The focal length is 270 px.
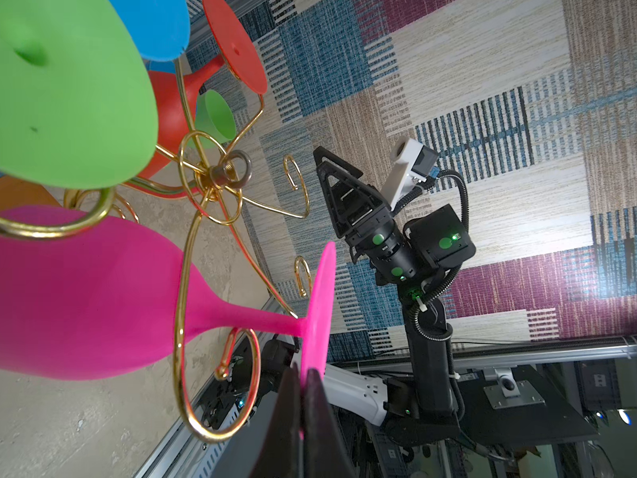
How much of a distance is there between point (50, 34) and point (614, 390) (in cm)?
269.8

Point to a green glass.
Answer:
[40,91]

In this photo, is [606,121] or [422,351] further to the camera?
[606,121]

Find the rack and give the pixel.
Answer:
(221, 173)

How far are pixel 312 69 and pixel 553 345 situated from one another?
89.2 cm

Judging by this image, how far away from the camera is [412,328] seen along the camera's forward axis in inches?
16.52

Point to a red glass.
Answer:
(167,104)

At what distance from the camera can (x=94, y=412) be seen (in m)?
0.340

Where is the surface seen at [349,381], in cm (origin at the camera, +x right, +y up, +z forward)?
(5.9, -26.3, 54.4)

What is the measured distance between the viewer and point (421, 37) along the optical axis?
59.8 cm

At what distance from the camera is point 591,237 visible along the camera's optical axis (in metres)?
0.630

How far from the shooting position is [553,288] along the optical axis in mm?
681

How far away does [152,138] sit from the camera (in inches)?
3.64

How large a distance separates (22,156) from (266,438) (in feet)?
0.274

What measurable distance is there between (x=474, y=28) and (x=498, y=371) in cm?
77.8

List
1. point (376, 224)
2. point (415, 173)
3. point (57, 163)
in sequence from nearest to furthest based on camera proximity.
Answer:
point (57, 163) < point (376, 224) < point (415, 173)

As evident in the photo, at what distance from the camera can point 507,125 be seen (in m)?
0.603

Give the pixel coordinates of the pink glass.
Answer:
[81,290]

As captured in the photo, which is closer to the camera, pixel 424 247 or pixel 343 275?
pixel 424 247

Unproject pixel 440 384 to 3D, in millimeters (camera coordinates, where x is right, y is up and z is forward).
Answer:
(198, -222, 458)

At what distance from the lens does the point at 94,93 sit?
7.6 centimetres
